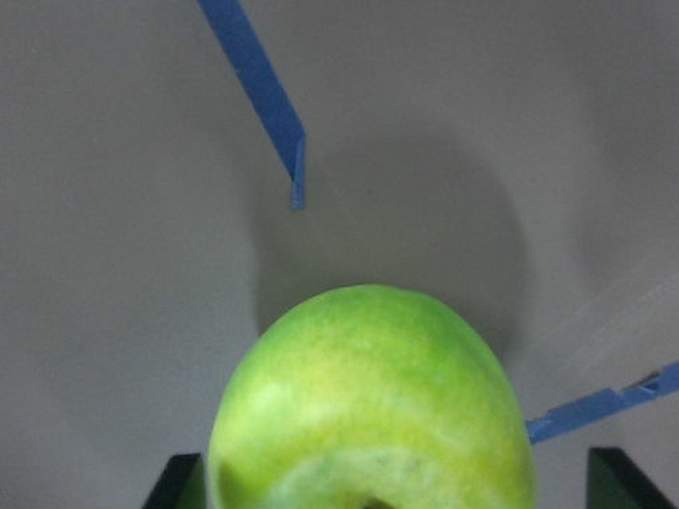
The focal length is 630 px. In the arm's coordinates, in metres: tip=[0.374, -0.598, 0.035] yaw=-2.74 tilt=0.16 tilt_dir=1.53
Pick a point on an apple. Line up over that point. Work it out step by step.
Apple: pixel (371, 442)
Where the gripper would land: (391, 465)
Error right in the picture ≈ -0.004 m
Error up in the picture ≈ 0.021 m
Picture right, in the arm's axes = (cos(yaw), sin(yaw)) = (cos(-2.74), sin(-2.74)) = (-0.920, -0.391)
Picture up, in the arm's axes = (-sin(yaw), cos(yaw)) = (0.391, -0.920)
Move = error right * picture right + error up * picture up = -0.004 * (-0.920, -0.391) + 0.021 * (0.391, -0.920) = (0.012, -0.018) m
New position = tip + move = (0.374, -0.598) + (0.012, -0.018) = (0.386, -0.616) m
Length of the move = sqrt(0.012^2 + (-0.018)^2) = 0.022 m
Already lined up (within 0.02 m)? 0.022 >= 0.02, so no
